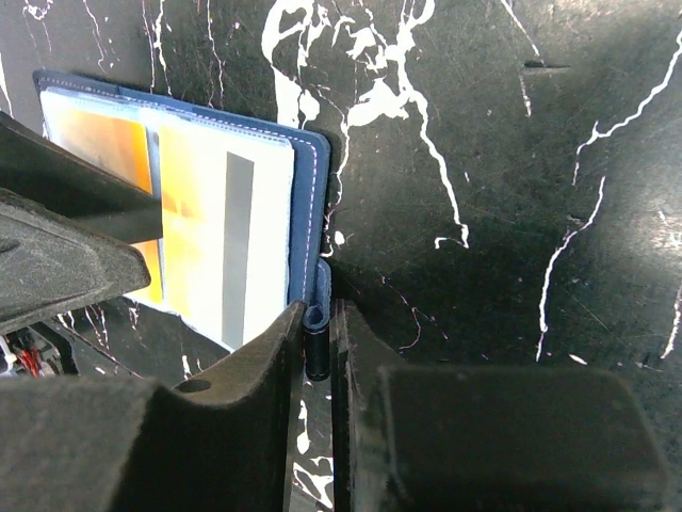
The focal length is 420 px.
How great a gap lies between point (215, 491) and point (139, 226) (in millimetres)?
150

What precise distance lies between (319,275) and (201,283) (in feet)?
0.191

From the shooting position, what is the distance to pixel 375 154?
12.4 cm

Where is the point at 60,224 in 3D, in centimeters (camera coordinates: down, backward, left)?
(-1.0, -11.8, 8.0)

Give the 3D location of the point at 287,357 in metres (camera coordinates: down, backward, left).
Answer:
(0.022, -0.092, 0.012)

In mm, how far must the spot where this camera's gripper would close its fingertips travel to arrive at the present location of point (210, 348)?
88

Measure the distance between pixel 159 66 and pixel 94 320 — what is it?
0.615ft

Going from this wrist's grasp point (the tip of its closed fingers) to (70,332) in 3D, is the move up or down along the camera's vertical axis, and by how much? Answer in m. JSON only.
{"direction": "down", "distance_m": 0.037}

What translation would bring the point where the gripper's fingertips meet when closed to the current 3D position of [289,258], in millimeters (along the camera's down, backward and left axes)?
(-17, 4, 10)

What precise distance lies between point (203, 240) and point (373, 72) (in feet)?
0.299

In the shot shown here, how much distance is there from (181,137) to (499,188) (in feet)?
0.362

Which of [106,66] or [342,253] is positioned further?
[106,66]

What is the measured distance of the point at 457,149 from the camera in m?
0.111

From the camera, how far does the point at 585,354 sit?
113 millimetres

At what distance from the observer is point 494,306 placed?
122 mm

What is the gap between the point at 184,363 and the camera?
0.229 metres

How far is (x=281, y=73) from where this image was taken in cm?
13.1

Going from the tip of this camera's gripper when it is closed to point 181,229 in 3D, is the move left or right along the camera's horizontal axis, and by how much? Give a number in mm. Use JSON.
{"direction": "left", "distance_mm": 57}

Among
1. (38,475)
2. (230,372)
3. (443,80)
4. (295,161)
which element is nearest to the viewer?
(38,475)

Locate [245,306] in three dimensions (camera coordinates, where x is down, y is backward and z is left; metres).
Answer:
(0.018, -0.165, 0.038)

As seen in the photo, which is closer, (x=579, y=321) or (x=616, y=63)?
(x=616, y=63)

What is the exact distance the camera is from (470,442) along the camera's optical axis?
31mm

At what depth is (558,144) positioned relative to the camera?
9.8 centimetres

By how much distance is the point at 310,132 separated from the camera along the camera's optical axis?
0.130 meters

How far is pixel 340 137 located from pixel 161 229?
9.3 centimetres

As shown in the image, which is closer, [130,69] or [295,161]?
[295,161]

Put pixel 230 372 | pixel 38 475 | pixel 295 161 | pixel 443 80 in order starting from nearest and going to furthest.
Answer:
pixel 38 475, pixel 230 372, pixel 443 80, pixel 295 161
